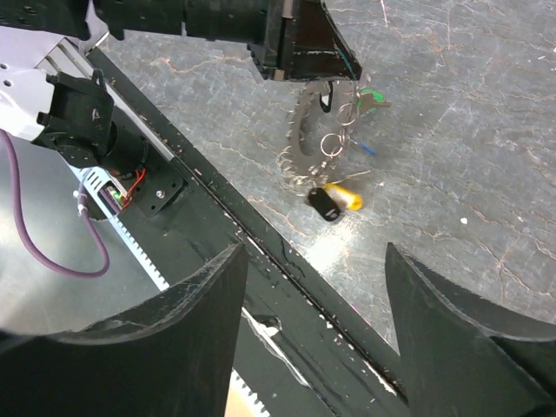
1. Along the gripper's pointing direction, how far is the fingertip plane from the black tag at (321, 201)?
20.1 cm
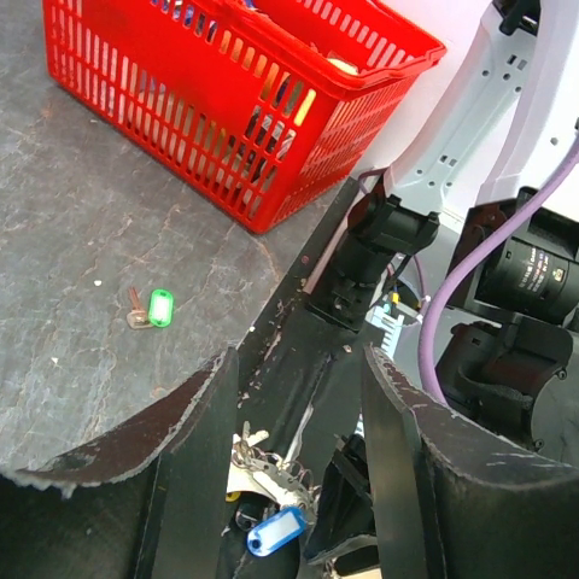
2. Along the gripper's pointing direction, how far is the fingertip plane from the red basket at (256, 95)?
41.6 cm
